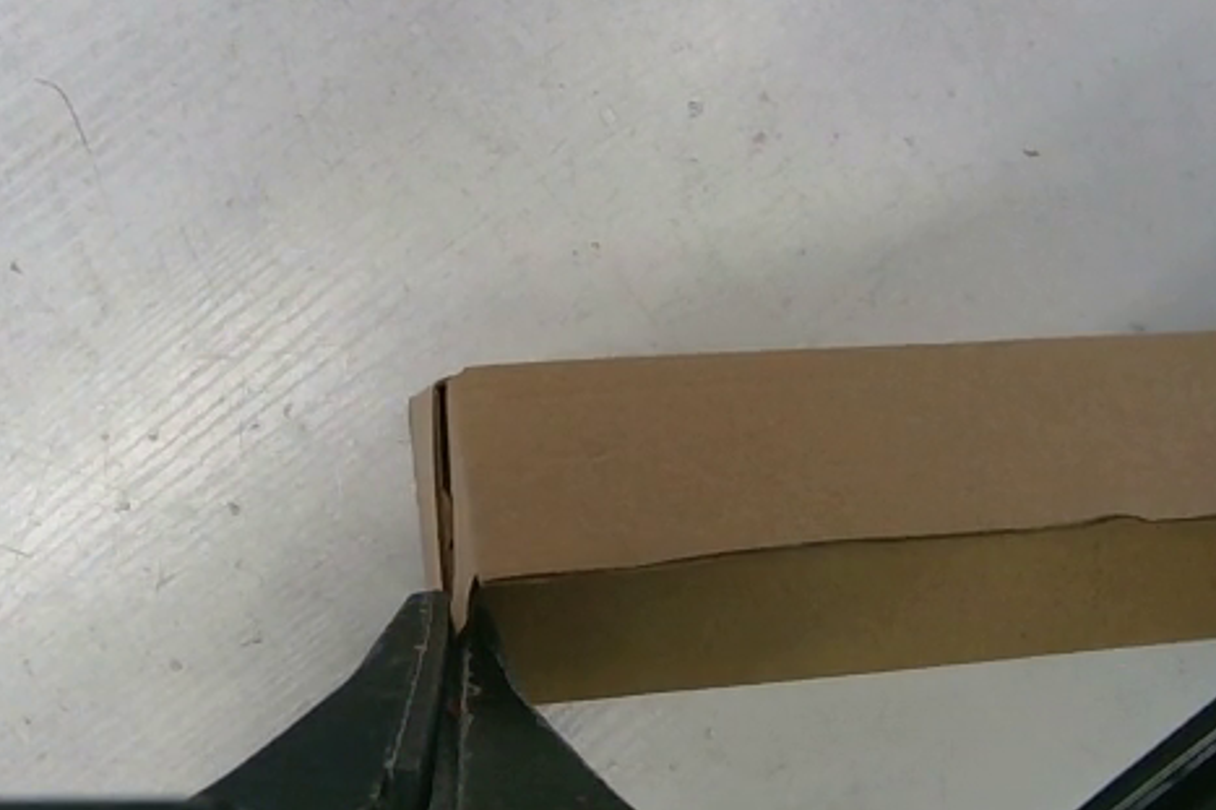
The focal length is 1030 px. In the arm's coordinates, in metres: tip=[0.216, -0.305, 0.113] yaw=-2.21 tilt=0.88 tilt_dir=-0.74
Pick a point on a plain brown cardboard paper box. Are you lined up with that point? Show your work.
Plain brown cardboard paper box: pixel (701, 522)
Spot straight below the gripper: (420, 575)
Offset right in the picture ≈ 0.033 m
Offset up in the picture ≈ 0.016 m
Picture right, in the arm's axes = (cos(yaw), sin(yaw)) = (cos(-2.21), sin(-2.21)) = (-0.597, -0.803)
Picture up, in the arm's axes = (-sin(yaw), cos(yaw)) = (0.803, -0.597)
Move = offset right * picture right + offset up * picture up = 0.033 * (-0.597, -0.803) + 0.016 * (0.803, -0.597) = (-0.007, -0.036) m
Goal = tip + move = (0.216, -0.305) + (-0.007, -0.036) = (0.209, -0.341) m
Distance to move = sqrt((-0.007)^2 + (-0.036)^2) = 0.037 m
Lined up (within 0.02 m)? 0.037 >= 0.02, so no
